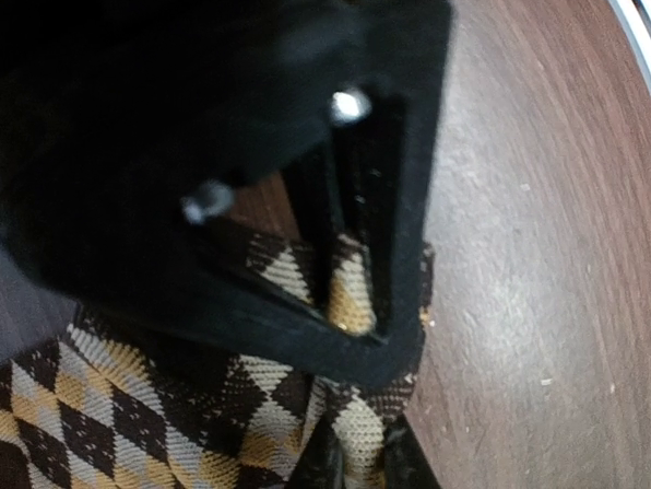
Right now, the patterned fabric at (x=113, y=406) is 82 millimetres from the gripper tips.
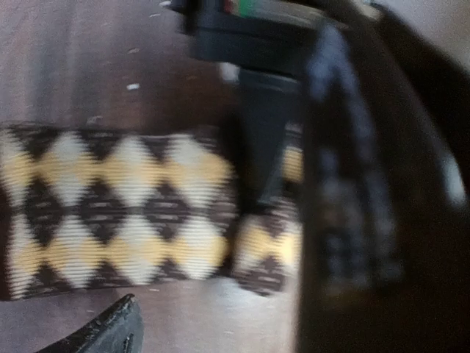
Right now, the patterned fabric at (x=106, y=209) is 77 millimetres from the gripper tips.
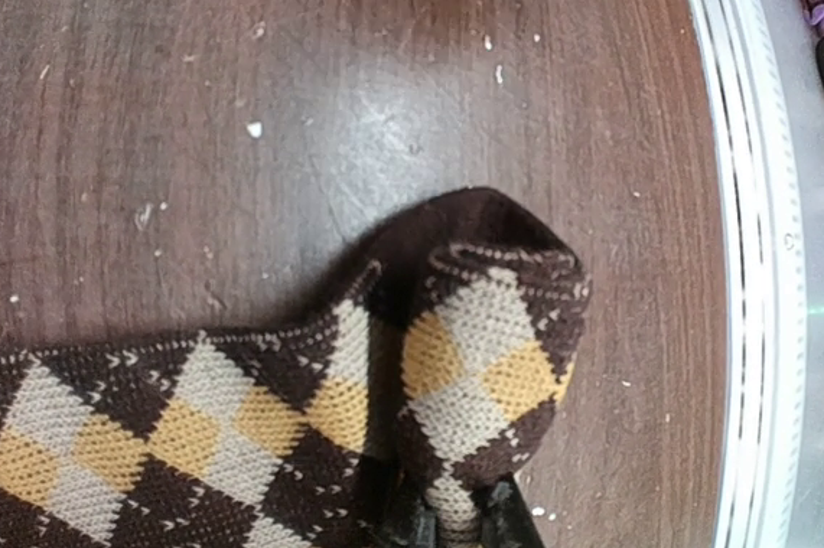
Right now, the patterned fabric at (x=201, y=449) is 52 millimetres from the gripper tips.
